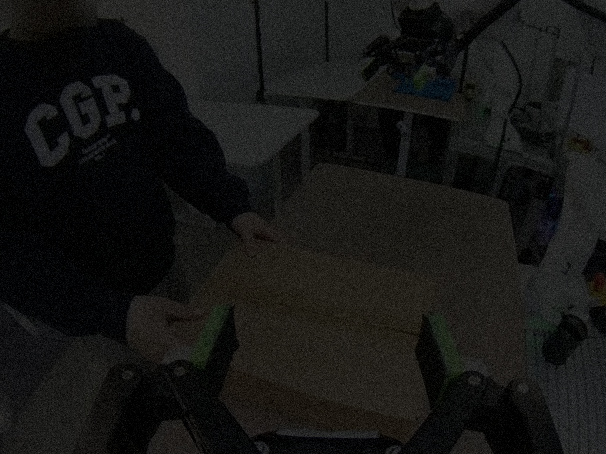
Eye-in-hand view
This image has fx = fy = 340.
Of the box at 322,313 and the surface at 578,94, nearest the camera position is the box at 322,313.
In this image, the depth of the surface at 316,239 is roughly 771mm.
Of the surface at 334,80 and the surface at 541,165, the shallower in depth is the surface at 541,165.
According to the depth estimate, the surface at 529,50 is 2040mm from the camera.
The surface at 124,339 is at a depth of 430mm.
